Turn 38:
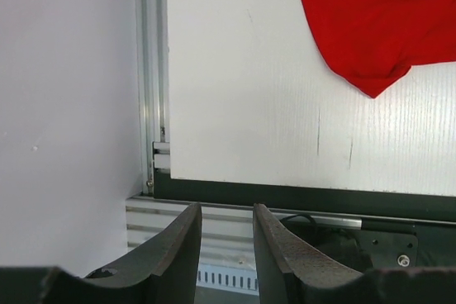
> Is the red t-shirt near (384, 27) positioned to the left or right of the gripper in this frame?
right
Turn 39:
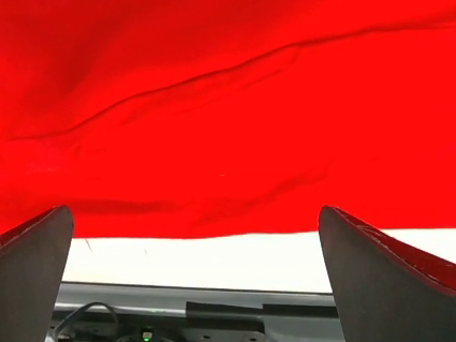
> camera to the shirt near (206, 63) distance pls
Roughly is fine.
about 17 cm
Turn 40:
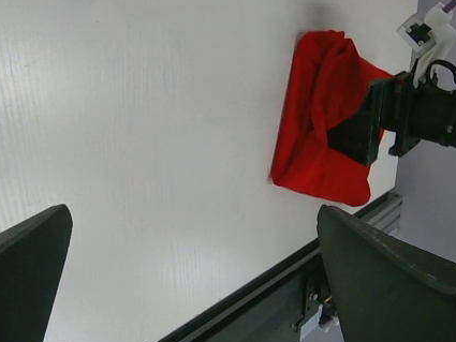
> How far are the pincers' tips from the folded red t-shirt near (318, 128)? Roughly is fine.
about 39 cm
